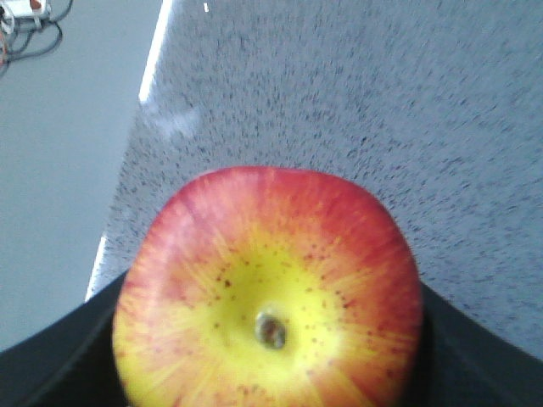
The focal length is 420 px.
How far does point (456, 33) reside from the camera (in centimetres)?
38.7

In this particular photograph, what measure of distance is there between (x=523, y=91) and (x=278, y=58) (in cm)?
21.0

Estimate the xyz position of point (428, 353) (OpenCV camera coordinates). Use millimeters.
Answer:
(31, 32, 82)

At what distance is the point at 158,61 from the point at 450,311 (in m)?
0.34

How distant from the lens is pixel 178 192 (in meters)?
0.09

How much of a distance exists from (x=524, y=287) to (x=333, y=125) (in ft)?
0.59

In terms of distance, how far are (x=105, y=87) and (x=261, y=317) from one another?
148.6 cm

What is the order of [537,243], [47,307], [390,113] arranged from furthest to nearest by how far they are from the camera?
[47,307] > [390,113] > [537,243]

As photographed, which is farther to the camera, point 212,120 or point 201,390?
point 212,120

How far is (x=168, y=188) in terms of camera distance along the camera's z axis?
12.30 inches

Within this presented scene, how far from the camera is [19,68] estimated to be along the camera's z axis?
4.703ft

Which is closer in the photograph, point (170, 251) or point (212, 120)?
point (170, 251)

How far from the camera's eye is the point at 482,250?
0.30m

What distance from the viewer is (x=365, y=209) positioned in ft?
0.28

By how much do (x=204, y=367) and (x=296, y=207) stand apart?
3.4cm

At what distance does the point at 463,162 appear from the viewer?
1.074 feet

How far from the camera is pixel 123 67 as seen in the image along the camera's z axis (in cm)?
145.1

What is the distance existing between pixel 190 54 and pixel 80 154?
106.3 centimetres

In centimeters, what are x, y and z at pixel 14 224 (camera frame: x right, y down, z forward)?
(-72.5, 9.5, 119.9)

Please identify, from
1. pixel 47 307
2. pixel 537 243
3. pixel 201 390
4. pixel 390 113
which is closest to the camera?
pixel 201 390

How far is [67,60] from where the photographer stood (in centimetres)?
145.3

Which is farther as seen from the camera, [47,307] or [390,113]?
[47,307]

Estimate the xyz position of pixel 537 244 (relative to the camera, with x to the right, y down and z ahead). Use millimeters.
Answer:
(189, 38, 299)
